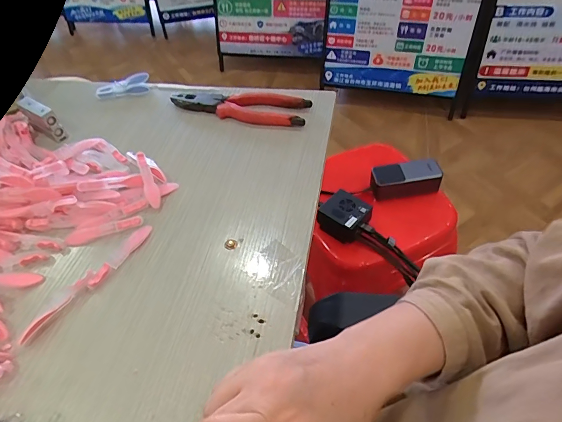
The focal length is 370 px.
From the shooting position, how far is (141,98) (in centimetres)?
53.7

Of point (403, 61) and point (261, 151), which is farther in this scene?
point (403, 61)

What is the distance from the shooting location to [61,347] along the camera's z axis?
1.014ft

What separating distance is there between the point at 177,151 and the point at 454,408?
1.220 feet

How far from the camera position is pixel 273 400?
213mm

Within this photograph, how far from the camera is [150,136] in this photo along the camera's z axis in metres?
0.47

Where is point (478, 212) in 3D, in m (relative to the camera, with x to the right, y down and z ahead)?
(0.727, 0.006, 1.377)

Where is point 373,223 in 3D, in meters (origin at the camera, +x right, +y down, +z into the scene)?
(0.188, 0.025, 0.758)

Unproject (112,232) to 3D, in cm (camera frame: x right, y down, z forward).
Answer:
(-16.9, 2.1, 37.5)

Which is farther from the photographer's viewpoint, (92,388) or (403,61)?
(403,61)

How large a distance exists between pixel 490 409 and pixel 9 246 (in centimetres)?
43.3

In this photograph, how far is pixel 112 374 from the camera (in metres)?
0.29

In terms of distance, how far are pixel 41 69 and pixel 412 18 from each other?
212.0 centimetres

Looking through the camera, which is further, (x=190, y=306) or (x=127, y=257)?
(x=127, y=257)

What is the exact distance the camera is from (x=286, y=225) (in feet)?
1.20

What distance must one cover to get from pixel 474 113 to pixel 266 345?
5.678 ft

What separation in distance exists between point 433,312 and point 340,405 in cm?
10.5

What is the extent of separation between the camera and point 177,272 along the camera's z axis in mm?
346

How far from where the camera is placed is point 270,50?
1978mm

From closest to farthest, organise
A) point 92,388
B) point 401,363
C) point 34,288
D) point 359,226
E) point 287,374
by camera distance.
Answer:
point 287,374 < point 401,363 < point 92,388 < point 34,288 < point 359,226

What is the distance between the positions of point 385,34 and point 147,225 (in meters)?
1.60

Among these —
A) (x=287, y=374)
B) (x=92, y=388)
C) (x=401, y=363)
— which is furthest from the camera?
(x=92, y=388)

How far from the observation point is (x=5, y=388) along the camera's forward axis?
0.29 metres
